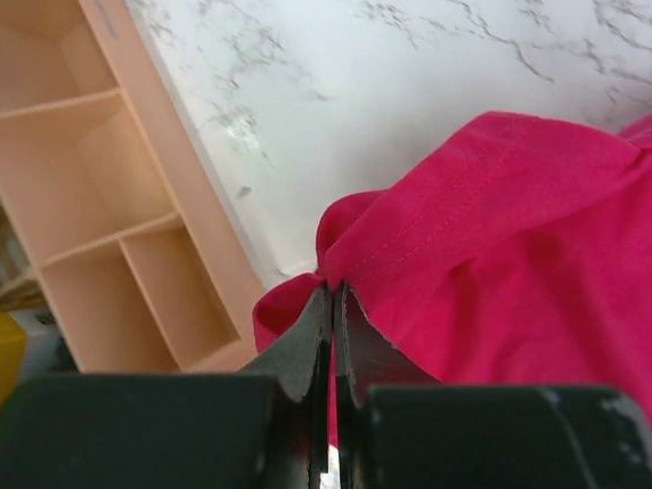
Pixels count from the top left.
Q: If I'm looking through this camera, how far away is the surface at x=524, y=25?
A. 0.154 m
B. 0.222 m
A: B. 0.222 m
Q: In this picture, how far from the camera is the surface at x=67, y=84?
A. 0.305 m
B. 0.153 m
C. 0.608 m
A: A. 0.305 m
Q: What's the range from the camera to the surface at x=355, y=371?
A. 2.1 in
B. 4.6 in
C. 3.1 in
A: C. 3.1 in
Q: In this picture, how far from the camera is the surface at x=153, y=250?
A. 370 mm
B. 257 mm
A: B. 257 mm
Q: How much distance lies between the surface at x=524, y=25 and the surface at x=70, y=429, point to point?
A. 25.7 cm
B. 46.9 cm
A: A. 25.7 cm
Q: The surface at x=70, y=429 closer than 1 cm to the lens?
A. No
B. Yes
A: A. No
